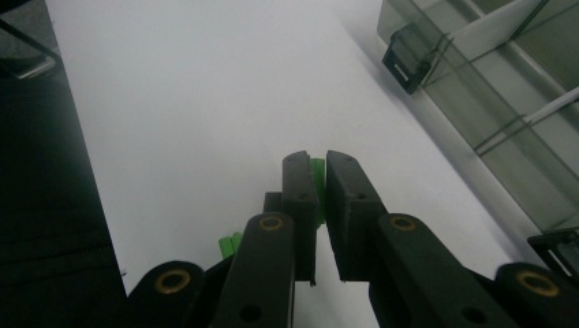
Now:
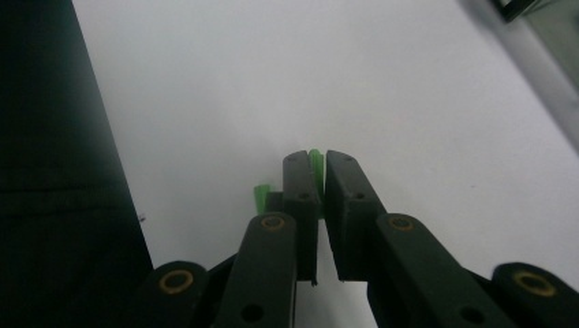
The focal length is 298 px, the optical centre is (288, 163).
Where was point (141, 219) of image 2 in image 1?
[123, 273]
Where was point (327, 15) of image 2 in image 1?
[271, 96]
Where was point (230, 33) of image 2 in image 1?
[195, 116]
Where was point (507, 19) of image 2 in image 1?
[408, 92]
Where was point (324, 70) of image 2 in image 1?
[270, 141]
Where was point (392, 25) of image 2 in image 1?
[323, 100]
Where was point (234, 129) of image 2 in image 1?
[198, 194]
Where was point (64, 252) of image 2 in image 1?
[57, 310]
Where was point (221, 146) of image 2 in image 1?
[189, 210]
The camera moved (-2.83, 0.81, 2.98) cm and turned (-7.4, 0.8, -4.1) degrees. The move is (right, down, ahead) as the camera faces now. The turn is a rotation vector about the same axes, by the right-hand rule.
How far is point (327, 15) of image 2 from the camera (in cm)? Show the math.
Same point in image 1: (271, 96)
Lens distortion: small
Corrected for the turn = (271, 96) rotated by (7.4, -0.8, 4.1) degrees = (273, 53)
Parallax in x = 273 − 327 = -54 px
Pixels from centre = 273 − 288 = -15 px
Depth = (focal length × move right − pixels from centre × move ahead) ÷ parallax = (298 × (-2.83) − (-15) × 2.98) ÷ (-54) = (-843.34 − (-44.7)) ÷ (-54) = -798.64 ÷ (-54) = 14.8 cm
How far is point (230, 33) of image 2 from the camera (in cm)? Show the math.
Same point in image 1: (195, 116)
Lens distortion: small
Corrected for the turn = (195, 116) rotated by (7.4, -0.8, 4.1) degrees = (193, 68)
Parallax in x = 193 − 230 = -37 px
Pixels from centre = 193 − 288 = -95 px
Depth = (focal length × move right − pixels from centre × move ahead) ÷ parallax = (298 × (-2.83) − (-95) × 2.98) ÷ (-37) = (-843.34 − (-283.1)) ÷ (-37) = -560.24 ÷ (-37) = 15.1 cm
